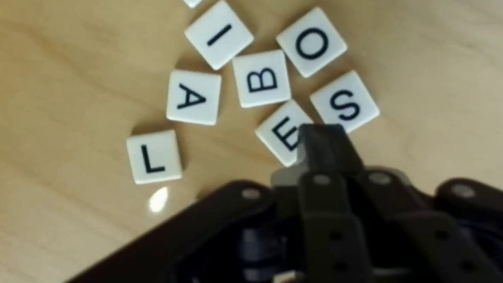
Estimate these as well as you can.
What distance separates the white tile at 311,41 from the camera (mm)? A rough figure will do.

179 millimetres

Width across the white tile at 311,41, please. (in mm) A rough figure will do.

19 millimetres

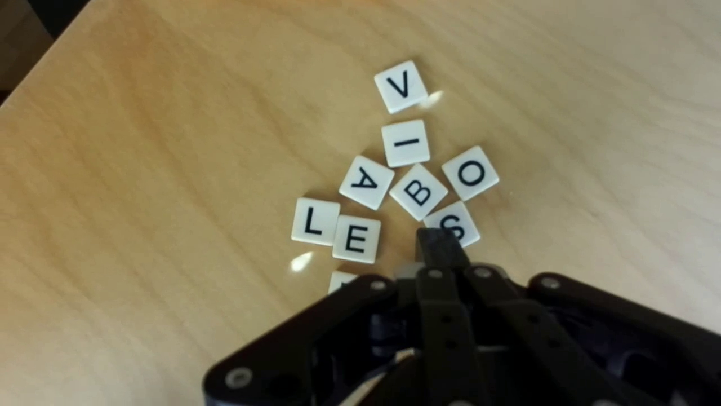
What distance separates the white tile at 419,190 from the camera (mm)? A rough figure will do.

178 millimetres

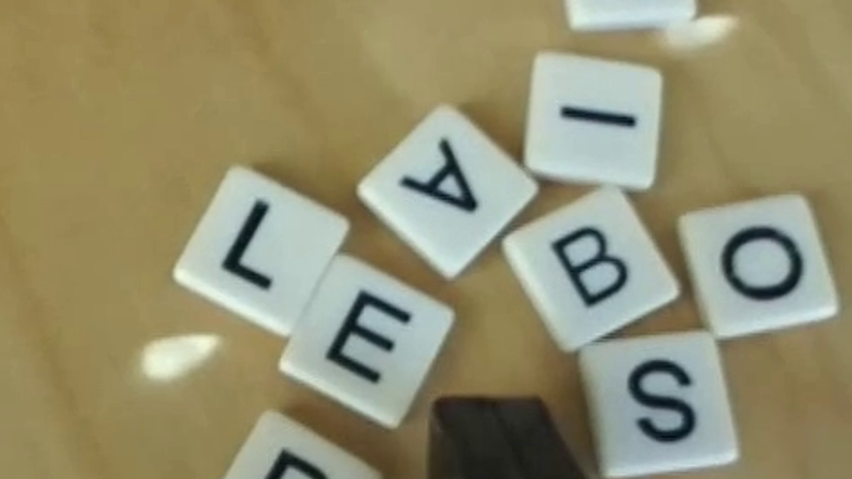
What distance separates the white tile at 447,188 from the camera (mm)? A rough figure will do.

185 millimetres

